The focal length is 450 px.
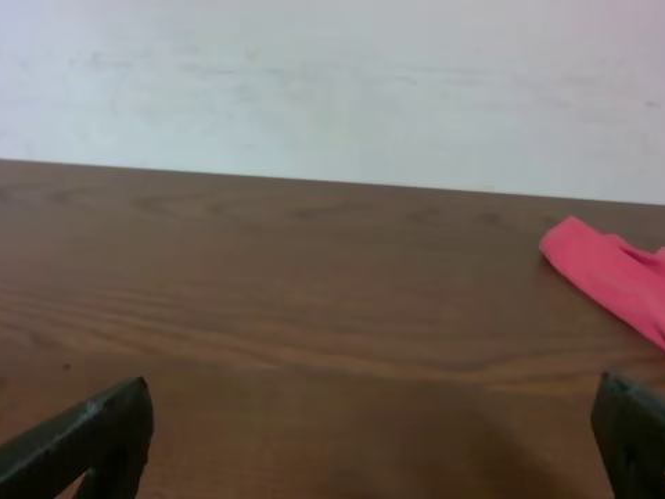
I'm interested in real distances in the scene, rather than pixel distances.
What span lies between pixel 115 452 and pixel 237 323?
0.289m

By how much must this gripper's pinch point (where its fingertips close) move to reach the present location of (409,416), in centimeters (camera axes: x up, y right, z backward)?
(-7.5, 4.3, -19.6)

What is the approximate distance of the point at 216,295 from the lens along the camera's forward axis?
0.404m

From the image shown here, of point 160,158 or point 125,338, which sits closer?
point 125,338

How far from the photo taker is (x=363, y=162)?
599mm

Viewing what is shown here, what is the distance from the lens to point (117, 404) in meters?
0.087

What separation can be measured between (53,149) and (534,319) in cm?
67.3

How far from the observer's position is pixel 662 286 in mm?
364

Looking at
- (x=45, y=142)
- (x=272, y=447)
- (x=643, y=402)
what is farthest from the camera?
(x=45, y=142)

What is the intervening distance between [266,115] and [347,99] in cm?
10.8

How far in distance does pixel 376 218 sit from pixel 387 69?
0.591 ft

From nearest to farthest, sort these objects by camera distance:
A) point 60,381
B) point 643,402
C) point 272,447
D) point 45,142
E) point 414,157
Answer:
point 643,402 → point 272,447 → point 60,381 → point 414,157 → point 45,142

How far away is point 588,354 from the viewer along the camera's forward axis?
0.334 meters

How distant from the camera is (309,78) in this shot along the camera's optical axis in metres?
0.556

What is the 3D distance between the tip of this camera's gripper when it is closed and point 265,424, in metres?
0.215

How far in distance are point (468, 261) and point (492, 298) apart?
0.062m

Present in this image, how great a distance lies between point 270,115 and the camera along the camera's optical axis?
0.588 m

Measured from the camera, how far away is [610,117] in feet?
1.704

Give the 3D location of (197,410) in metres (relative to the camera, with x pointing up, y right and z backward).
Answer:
(-0.105, -0.087, -0.300)

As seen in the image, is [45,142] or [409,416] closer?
[409,416]

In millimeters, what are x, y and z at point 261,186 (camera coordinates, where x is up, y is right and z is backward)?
(84, -93, -608)

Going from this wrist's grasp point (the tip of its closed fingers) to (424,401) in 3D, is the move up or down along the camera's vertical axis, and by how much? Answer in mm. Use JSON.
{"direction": "down", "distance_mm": 69}

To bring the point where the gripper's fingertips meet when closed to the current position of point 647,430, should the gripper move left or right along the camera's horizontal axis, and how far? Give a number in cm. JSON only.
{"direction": "right", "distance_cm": 4.6}

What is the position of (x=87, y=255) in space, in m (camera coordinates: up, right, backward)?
(-0.006, -0.241, -0.463)

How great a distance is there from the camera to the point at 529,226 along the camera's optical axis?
0.511 m

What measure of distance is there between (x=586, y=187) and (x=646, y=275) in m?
0.225

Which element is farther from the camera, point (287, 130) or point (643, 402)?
point (287, 130)
